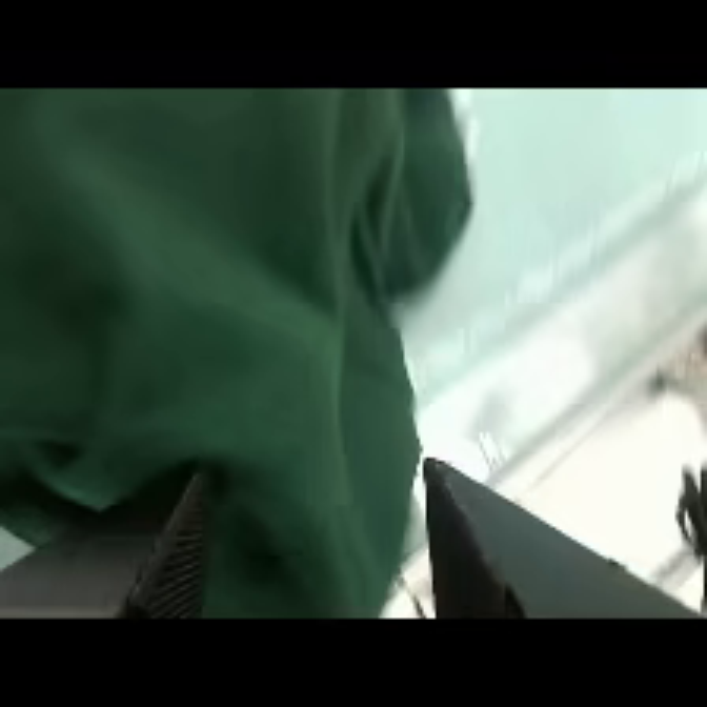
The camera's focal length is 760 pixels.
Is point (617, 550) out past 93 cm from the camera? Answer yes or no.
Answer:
No
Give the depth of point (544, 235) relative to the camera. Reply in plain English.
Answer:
From where the picture was taken, point (544, 235) is about 41.5 cm away.
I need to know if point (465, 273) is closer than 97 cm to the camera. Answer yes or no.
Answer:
Yes
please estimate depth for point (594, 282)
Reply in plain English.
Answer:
From the viewpoint of this photo, point (594, 282) is 43.5 cm away.
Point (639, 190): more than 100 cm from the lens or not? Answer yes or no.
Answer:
No
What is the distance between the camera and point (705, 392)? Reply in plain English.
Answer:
The estimated depth of point (705, 392) from the camera is 46.8 cm.
